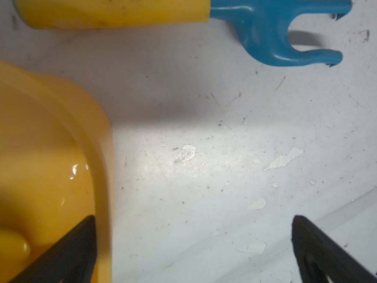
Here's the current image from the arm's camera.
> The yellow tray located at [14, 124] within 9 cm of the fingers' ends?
nope
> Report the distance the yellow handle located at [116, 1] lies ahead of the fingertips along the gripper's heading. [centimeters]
The yellow handle located at [116, 1] is 5.6 cm ahead.
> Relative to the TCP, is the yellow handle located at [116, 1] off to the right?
nope
